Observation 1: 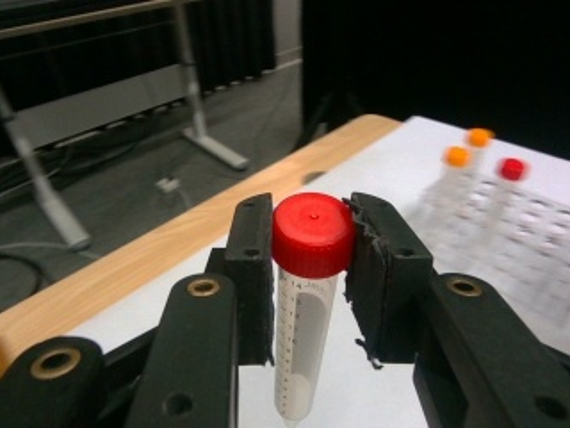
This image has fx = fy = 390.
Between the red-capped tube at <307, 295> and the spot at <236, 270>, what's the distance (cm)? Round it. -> 3cm
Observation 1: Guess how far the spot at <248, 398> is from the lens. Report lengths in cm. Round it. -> 30cm
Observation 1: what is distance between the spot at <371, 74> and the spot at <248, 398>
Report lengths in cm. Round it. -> 135cm
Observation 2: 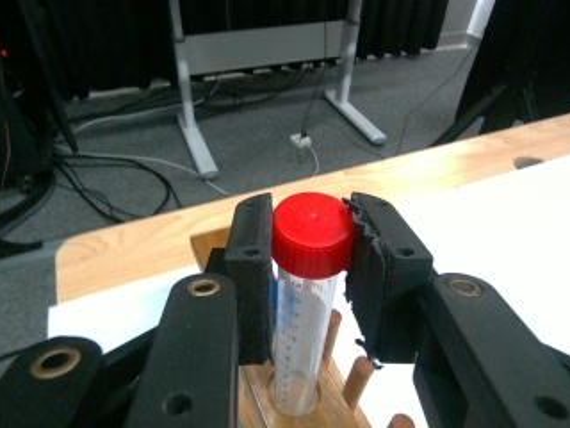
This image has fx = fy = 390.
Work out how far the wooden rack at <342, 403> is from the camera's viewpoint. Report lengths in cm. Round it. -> 16cm
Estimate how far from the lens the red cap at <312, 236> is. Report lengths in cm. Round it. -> 9cm
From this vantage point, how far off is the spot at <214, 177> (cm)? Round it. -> 141cm
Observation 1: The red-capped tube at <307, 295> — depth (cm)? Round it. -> 10cm
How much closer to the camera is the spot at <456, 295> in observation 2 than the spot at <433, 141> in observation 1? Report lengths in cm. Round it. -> 54cm
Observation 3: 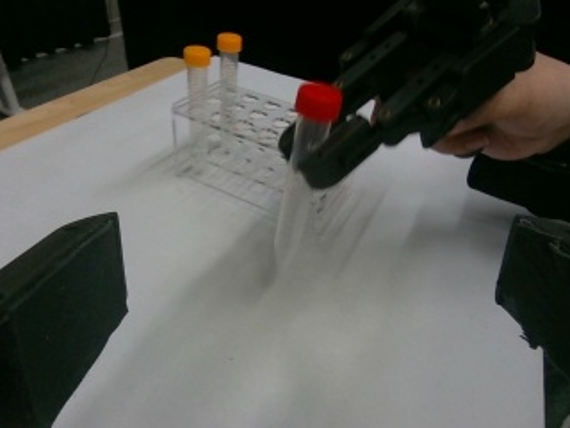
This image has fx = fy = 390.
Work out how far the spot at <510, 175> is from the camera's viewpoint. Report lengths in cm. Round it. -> 33cm
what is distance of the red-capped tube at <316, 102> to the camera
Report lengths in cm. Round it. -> 17cm
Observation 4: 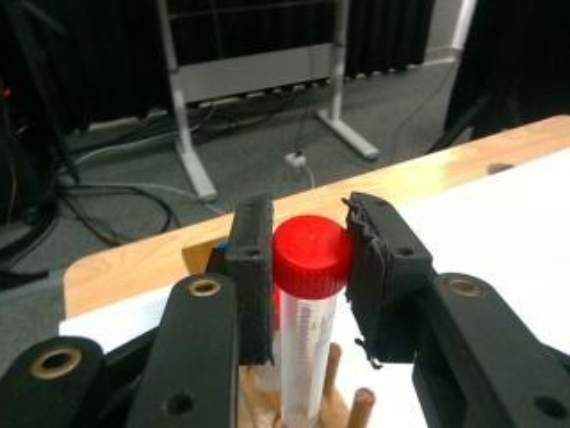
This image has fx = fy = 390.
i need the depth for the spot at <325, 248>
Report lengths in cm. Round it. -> 9cm
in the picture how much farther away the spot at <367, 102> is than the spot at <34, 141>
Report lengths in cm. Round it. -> 82cm
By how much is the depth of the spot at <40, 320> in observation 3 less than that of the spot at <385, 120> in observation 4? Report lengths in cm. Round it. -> 190cm
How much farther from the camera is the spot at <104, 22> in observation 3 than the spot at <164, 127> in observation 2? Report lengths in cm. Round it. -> 60cm
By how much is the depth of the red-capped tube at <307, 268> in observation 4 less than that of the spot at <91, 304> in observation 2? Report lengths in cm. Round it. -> 20cm
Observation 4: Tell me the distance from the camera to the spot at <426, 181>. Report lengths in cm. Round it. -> 51cm
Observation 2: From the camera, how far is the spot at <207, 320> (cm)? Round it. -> 6cm
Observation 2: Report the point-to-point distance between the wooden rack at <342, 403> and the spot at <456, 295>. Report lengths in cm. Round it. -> 11cm
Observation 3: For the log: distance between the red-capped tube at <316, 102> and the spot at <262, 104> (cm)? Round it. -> 20cm
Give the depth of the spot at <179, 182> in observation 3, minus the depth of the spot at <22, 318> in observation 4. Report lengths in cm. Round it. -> -67cm
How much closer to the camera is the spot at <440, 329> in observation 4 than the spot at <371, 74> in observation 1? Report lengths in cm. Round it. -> 136cm
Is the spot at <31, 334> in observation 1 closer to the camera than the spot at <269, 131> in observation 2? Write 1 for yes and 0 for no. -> 1
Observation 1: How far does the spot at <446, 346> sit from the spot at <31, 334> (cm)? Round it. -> 42cm
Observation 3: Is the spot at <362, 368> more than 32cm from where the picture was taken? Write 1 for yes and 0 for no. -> 0
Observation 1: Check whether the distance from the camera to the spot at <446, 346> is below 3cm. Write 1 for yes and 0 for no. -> 0
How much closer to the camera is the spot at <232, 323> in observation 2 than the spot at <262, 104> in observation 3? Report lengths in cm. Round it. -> 30cm
